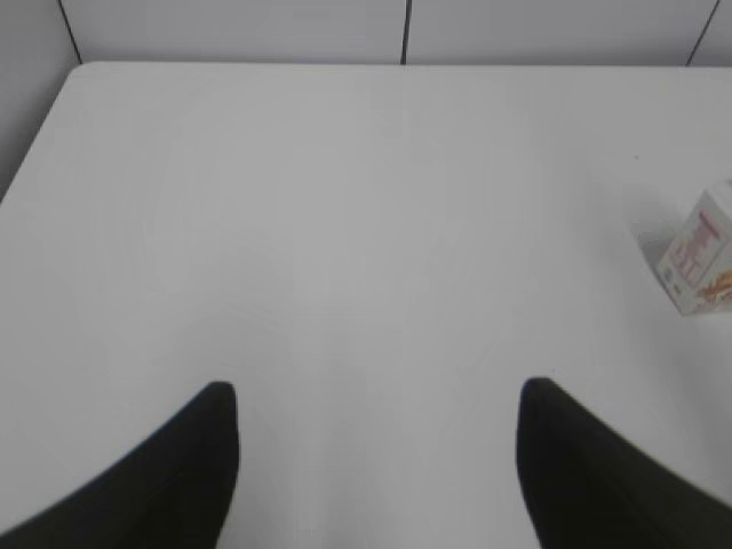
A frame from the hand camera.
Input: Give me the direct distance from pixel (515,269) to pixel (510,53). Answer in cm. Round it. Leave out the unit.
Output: 35
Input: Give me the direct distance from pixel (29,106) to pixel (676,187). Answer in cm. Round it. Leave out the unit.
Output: 63
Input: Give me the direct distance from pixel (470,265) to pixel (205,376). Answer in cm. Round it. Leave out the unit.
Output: 22
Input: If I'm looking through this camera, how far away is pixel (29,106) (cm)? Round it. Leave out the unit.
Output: 56
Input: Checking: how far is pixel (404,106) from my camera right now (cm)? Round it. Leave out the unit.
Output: 61
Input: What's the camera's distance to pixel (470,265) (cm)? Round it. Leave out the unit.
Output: 46
